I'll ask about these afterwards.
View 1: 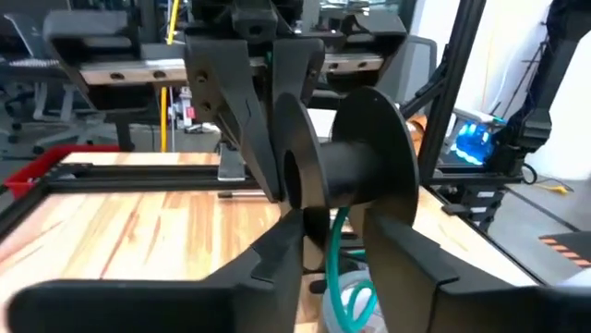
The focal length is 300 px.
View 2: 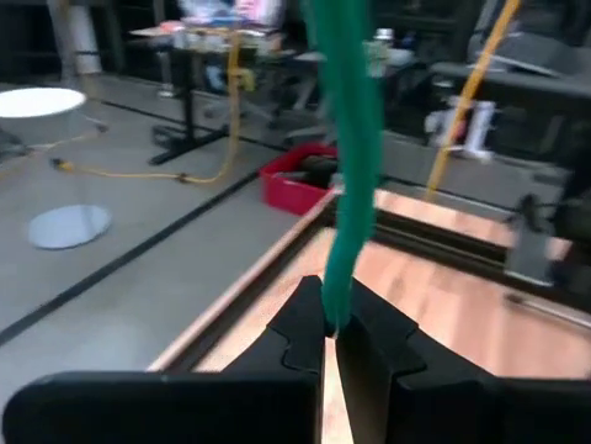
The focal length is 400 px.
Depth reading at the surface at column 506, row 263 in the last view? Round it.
0.6 meters
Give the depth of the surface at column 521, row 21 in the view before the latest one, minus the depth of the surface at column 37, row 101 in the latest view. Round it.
1.2 meters
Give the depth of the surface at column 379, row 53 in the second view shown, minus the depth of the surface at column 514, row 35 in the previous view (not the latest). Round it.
-1.1 meters
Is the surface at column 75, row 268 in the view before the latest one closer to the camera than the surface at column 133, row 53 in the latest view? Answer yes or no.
Yes
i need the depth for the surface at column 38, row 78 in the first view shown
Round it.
1.5 meters
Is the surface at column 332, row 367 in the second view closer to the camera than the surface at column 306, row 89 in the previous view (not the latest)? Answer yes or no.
Yes
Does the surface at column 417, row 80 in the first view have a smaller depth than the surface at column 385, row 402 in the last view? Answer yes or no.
No
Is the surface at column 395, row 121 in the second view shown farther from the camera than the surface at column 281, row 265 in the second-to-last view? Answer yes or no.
Yes
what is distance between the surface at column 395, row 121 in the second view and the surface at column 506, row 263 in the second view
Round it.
3.3 meters
